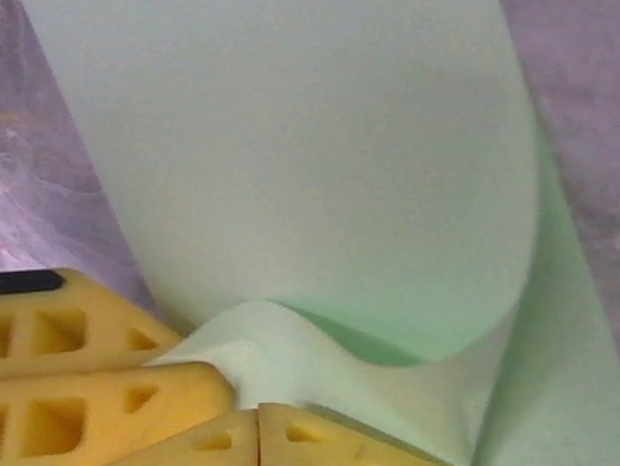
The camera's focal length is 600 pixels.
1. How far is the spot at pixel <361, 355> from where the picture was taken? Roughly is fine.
9 centimeters
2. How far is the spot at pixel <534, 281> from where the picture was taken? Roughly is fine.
6 centimeters
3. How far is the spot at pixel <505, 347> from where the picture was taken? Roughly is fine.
7 centimeters
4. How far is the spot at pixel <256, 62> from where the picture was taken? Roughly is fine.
8 centimeters
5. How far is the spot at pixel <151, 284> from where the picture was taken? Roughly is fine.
13 centimeters
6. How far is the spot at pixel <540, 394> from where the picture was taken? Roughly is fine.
6 centimeters
